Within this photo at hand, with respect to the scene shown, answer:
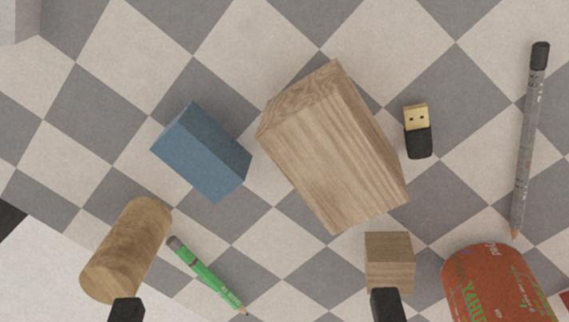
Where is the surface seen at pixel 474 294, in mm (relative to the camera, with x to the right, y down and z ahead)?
(107, 75, 230)

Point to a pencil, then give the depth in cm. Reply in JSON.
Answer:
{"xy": [528, 133], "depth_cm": 21.3}

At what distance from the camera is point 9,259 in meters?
1.634

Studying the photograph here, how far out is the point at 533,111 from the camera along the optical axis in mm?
207

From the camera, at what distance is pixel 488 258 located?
0.800 ft

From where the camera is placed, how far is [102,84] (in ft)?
0.758

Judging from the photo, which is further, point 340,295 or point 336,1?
point 340,295

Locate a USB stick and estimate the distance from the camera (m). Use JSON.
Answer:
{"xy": [417, 131], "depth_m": 0.216}

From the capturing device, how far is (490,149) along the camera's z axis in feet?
0.747

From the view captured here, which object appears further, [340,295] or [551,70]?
[340,295]

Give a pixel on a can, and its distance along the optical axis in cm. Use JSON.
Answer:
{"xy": [502, 309], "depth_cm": 21.3}

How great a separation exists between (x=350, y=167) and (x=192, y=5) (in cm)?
11.0

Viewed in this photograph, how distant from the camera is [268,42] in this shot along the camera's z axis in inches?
8.27

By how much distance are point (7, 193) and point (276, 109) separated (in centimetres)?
20.3

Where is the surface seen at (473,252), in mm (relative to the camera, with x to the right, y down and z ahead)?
(116, 56, 252)

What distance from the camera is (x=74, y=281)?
1664mm

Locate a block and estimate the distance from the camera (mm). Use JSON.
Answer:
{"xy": [332, 150], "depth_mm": 187}

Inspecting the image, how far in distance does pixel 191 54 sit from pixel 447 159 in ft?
0.500

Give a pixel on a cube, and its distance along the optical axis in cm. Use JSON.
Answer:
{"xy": [389, 261], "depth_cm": 24.1}

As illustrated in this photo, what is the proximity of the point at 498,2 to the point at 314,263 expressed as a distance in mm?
189

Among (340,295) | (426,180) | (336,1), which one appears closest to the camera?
(336,1)

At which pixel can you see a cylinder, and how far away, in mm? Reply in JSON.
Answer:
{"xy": [127, 251], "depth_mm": 228}

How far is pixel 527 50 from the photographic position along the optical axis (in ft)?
0.655
